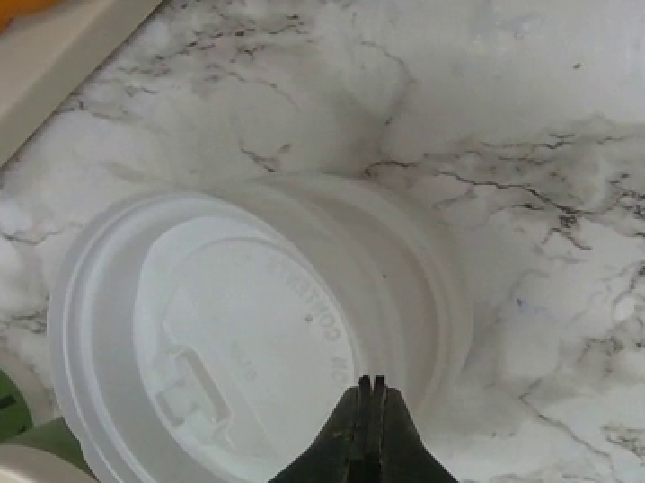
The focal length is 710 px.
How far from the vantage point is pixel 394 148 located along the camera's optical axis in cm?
24.9

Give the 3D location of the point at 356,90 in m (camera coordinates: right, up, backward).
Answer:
(0.012, 0.052, -0.250)

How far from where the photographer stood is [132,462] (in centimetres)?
18.9

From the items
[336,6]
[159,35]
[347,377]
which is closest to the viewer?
[347,377]

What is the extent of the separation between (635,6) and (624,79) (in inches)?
0.85

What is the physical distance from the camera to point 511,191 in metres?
0.23

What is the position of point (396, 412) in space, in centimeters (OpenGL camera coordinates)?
(1.3, -3.0, -12.1)

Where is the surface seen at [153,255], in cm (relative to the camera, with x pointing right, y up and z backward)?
(-4.2, -0.4, -18.3)

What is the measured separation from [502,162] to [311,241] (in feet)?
0.33

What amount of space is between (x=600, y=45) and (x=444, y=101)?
2.06 inches

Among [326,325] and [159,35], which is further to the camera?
[159,35]

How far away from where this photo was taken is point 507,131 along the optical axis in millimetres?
233

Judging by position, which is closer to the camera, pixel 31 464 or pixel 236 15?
pixel 31 464

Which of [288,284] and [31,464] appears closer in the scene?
[288,284]

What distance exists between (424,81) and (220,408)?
12.8 centimetres

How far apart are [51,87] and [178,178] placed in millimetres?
56

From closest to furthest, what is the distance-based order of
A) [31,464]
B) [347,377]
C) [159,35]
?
1. [347,377]
2. [31,464]
3. [159,35]

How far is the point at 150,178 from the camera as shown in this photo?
289 millimetres

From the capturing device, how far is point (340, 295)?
15.9 centimetres

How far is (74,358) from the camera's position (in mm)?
187

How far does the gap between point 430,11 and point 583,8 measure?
0.05m

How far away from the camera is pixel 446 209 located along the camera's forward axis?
24.6cm

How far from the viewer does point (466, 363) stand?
9.92 inches
